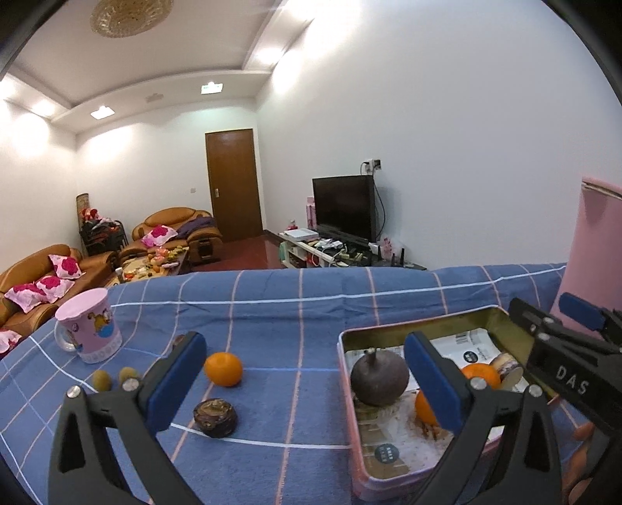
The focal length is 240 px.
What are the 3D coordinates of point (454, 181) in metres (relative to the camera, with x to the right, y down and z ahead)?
(0.777, -0.433, 0.993)

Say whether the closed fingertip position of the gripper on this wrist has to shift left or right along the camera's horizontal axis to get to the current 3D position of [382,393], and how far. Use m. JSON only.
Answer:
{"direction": "right", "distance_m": 0.060}

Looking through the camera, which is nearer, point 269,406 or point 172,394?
point 172,394

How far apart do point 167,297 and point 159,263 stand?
1.71 m

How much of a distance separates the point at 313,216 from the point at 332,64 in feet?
5.01

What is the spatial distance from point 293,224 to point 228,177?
223.6 centimetres

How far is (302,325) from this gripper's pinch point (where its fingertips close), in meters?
0.15

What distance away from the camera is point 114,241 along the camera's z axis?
9.482 ft

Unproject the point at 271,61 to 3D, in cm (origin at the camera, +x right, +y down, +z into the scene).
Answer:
(-47.1, -295.8, 248.2)

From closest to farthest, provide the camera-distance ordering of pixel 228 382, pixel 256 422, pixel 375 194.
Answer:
pixel 256 422, pixel 228 382, pixel 375 194

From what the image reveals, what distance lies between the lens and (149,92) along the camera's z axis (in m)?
2.38

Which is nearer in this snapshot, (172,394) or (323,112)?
(172,394)

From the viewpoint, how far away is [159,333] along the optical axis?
294 mm

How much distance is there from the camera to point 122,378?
0.18 m

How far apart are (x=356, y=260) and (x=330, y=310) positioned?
3.958 ft

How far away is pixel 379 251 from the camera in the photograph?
138.7cm

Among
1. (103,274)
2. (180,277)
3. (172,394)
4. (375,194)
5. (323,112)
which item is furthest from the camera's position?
(103,274)

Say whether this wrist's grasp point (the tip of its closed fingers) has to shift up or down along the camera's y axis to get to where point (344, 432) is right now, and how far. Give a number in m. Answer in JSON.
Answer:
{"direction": "down", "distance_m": 0.100}

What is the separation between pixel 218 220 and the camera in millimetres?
4130

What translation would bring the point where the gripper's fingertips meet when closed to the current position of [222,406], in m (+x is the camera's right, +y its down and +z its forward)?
(-0.068, 0.083, 0.036)

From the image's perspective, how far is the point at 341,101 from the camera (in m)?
1.64

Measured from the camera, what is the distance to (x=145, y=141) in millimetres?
3121

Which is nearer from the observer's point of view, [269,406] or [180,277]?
[269,406]

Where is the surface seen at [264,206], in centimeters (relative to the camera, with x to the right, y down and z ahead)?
(-74.3, -112.1, 438.9)

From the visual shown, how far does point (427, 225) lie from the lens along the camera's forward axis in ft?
4.06

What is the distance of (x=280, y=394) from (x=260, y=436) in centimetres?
5.1

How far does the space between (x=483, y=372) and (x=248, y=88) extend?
465.0 cm
